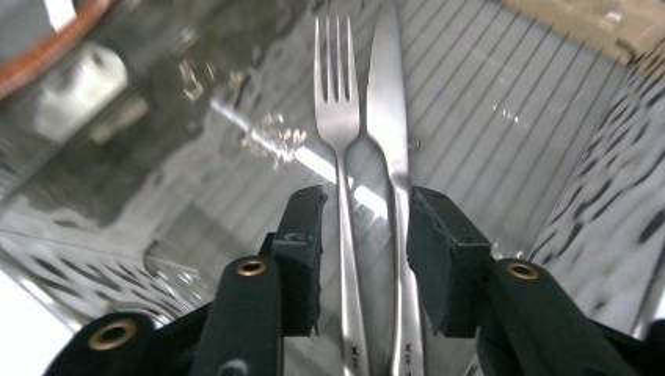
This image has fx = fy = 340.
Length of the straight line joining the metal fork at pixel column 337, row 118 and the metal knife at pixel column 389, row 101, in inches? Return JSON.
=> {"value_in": 1.2}
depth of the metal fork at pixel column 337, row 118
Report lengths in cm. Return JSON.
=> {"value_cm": 18.1}
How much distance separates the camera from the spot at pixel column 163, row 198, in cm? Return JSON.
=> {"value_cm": 17.1}
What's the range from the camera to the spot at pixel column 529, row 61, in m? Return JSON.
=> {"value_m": 0.194}
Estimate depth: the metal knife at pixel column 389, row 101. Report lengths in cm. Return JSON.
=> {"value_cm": 18.2}
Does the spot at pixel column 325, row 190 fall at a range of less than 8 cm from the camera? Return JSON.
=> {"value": false}
